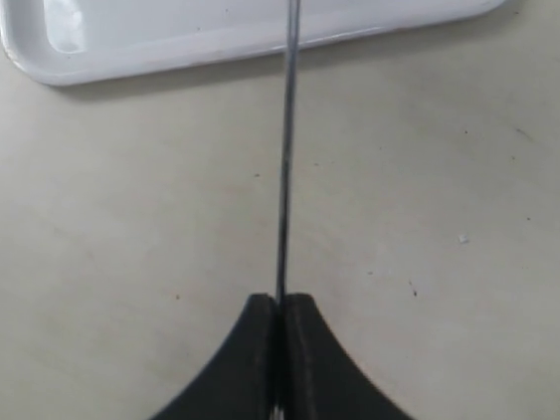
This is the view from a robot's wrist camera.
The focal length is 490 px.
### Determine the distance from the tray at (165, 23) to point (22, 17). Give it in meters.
0.073 meters

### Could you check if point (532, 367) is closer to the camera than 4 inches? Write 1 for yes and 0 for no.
0

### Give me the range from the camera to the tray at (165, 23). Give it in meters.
0.251 meters

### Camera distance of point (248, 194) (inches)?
9.5 inches

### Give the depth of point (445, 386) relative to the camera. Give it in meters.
0.226 meters

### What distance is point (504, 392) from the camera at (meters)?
0.224 meters

